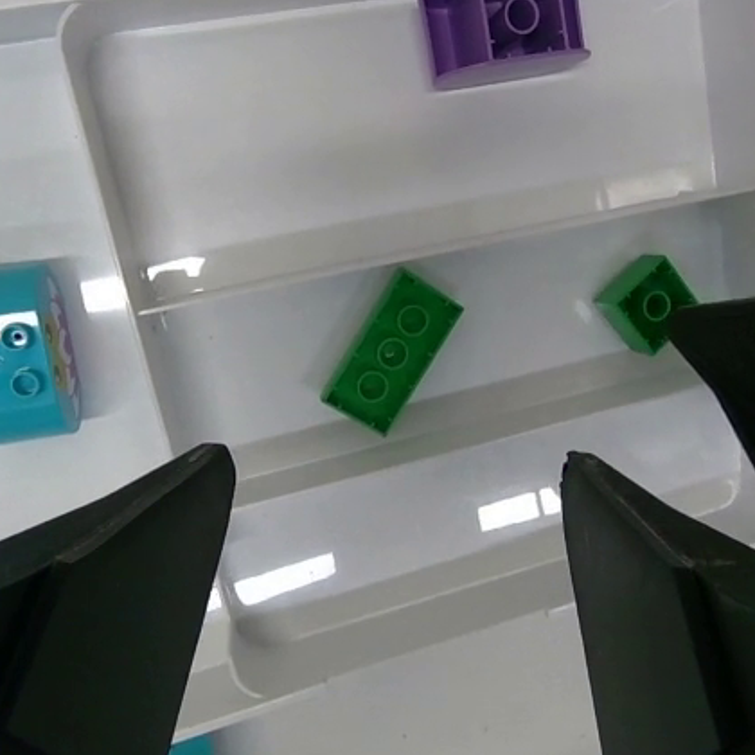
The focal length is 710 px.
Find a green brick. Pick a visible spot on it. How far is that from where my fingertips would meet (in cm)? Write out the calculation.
Where the fingertips would meet: pixel (390, 463), depth ≈ 14.9 cm
Green brick: pixel (373, 385), depth ≈ 29.5 cm
Forward = object depth - fingertip depth = 29.5 - 14.9 = 14.6 cm
Right of the fingertips ≈ -1.3 cm
Down from the fingertips ≈ -1.6 cm
Distance = √(forward² + right² + down²) = √(14.6² + (-1.3)² + (-1.6)²) = 14.7 cm
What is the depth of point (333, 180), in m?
0.286
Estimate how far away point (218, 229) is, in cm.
27.8
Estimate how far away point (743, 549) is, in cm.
9.2
